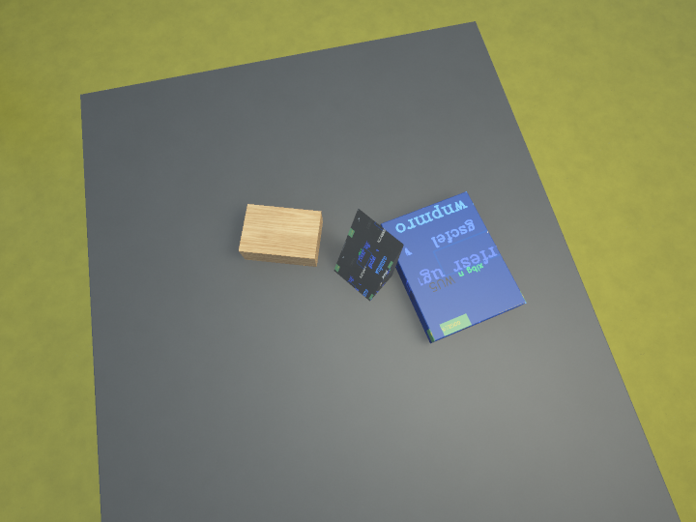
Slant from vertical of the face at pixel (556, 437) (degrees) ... 90°
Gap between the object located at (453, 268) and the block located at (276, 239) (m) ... 0.066 m
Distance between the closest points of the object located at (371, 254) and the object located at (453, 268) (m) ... 0.007 m
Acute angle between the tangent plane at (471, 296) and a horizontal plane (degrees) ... 0°
